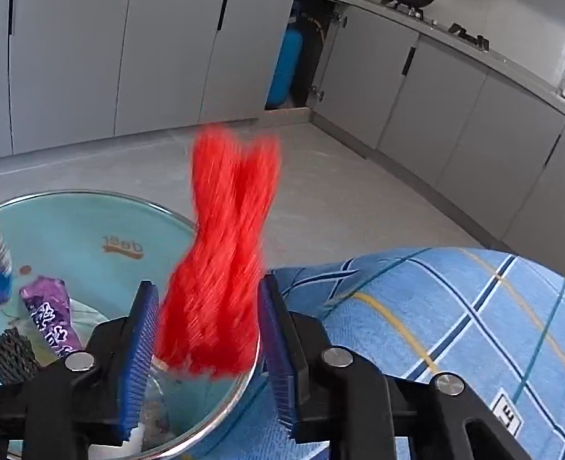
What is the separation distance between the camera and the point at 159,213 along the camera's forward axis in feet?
0.944

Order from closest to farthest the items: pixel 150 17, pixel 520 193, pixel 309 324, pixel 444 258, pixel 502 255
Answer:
pixel 309 324 → pixel 444 258 → pixel 502 255 → pixel 150 17 → pixel 520 193

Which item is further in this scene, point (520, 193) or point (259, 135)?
point (259, 135)

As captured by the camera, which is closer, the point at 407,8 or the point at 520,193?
the point at 520,193

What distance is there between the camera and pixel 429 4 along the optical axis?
1.915m

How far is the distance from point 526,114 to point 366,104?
0.846 m

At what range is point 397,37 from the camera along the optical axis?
1642 mm

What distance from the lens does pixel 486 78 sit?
1.434 meters

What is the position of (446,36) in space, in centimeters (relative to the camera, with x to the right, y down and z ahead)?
(80.0, -84.4, 147.9)

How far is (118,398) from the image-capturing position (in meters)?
0.068

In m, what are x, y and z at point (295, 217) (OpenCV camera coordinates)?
(0.048, -0.046, 1.403)

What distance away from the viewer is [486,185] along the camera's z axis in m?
1.599

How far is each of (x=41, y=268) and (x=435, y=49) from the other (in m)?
1.797

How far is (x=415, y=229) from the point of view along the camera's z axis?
1.610 m

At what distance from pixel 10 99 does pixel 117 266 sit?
980 millimetres

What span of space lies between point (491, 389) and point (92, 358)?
0.875ft

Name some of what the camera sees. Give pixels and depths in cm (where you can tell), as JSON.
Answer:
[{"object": "blurred red wrapper", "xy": [222, 258]}, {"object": "purple packet", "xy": [52, 314], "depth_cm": 25.1}]

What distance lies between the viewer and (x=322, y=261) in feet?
4.136
